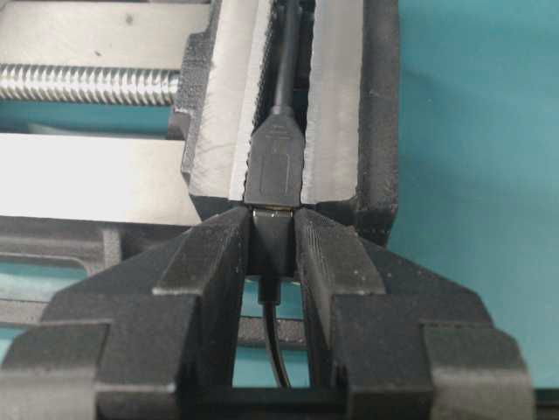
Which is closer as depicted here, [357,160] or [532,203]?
[357,160]

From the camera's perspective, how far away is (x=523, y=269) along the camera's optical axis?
0.230 m

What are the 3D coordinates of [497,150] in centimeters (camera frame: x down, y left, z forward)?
(-3.1, -10.2, 26.0)

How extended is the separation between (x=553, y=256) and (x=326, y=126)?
0.371ft

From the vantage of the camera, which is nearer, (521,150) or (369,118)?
(369,118)

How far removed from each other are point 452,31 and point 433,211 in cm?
11.1

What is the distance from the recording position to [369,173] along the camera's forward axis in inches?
7.63

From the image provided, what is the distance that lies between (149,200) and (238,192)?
52 millimetres

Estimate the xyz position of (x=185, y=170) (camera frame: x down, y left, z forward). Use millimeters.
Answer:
(-17, 32, 201)

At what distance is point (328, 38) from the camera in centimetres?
21.0

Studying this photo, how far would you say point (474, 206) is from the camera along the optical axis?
0.810 ft

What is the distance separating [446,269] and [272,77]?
0.105 meters

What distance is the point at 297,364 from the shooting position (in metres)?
0.220

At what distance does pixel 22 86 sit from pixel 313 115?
0.138 meters

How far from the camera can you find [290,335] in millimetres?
216

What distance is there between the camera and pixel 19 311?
23.3 cm

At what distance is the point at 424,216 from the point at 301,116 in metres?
0.077

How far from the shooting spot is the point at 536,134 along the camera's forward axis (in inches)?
10.38

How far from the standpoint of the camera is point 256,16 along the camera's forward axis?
21.7cm

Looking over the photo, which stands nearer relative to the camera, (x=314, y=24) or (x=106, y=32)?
(x=314, y=24)

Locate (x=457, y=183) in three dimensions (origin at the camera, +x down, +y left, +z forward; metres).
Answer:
(-0.015, -0.081, 0.253)
